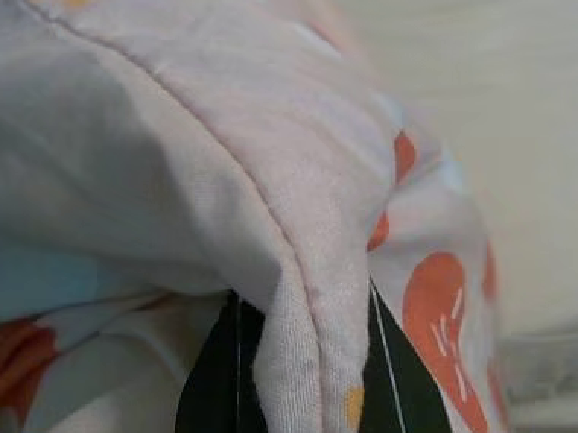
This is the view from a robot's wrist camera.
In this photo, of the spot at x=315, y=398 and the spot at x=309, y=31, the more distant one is the spot at x=309, y=31.
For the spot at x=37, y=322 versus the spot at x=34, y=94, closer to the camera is the spot at x=34, y=94.
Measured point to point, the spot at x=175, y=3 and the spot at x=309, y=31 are 29 millimeters apart.
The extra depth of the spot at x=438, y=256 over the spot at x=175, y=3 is 25 millimeters.
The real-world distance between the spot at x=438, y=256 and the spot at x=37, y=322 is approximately 89 millimeters.
